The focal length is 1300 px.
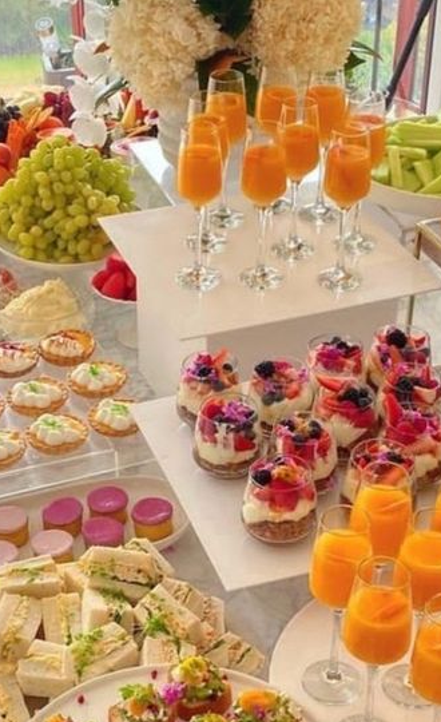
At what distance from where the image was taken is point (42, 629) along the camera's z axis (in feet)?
5.46

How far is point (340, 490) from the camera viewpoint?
1745 mm

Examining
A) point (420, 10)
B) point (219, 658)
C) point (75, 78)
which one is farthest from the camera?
point (420, 10)

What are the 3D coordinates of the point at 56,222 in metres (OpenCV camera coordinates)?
(-0.31, -0.26, 2.53)

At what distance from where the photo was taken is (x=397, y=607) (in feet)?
4.42

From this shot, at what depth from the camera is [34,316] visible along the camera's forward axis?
2.41m

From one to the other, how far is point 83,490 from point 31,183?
2.55 ft

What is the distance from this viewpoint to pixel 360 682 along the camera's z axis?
1524 mm

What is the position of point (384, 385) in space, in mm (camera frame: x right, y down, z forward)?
(225, 34, 1784)

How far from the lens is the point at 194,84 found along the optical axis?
2.42 m

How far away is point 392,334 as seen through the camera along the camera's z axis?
6.02 feet

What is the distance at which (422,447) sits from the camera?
172 cm

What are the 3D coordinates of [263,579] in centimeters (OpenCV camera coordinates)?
(5, 27, 160)

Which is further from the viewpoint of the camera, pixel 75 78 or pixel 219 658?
pixel 75 78

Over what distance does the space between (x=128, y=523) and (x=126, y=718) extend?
562 millimetres

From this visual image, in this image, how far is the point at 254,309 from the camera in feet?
6.48

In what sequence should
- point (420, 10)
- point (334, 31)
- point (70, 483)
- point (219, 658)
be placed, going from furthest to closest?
point (420, 10) → point (334, 31) → point (70, 483) → point (219, 658)

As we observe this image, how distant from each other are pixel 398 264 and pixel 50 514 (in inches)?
26.7

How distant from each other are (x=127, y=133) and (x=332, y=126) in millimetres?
806

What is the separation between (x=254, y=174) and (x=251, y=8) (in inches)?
19.0

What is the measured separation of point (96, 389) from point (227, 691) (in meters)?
0.82

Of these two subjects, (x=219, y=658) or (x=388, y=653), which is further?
(x=219, y=658)

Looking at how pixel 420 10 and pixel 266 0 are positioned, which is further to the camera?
pixel 420 10
